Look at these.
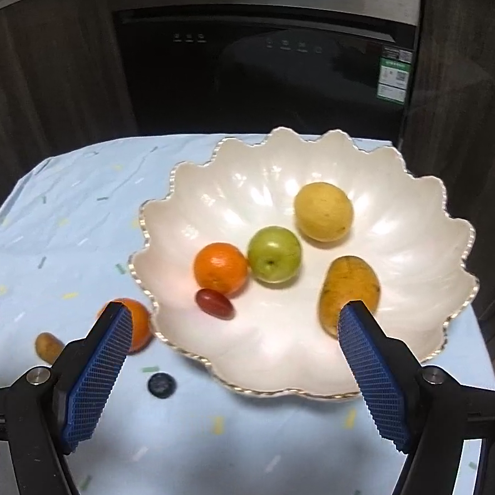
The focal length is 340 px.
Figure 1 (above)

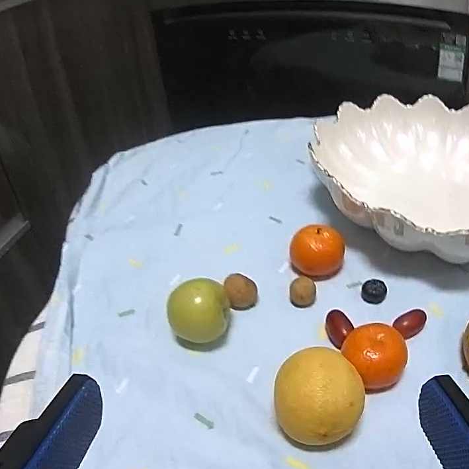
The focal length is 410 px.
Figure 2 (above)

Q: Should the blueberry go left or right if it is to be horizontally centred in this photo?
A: Left.
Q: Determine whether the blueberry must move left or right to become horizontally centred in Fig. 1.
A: Right.
